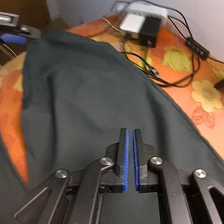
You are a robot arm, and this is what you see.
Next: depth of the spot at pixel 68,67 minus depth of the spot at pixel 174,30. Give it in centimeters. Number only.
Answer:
-4.2
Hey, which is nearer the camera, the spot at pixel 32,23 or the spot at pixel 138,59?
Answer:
spot at pixel 138,59
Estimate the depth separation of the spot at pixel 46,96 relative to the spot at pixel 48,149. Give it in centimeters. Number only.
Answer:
5.6
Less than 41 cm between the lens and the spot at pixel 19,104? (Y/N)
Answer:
Y
